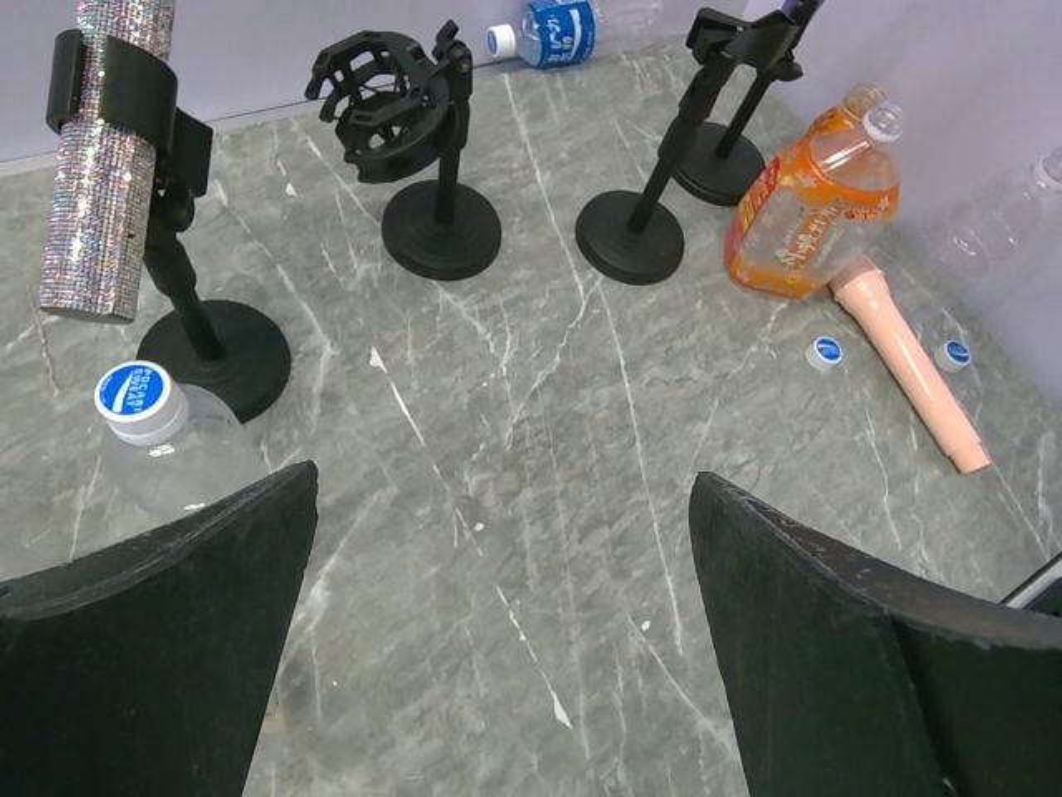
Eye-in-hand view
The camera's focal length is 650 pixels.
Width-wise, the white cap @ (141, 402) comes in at 3.0cm.
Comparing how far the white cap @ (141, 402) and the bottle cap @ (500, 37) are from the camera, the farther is the bottle cap.
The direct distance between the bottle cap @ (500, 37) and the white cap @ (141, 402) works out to 59.1cm.
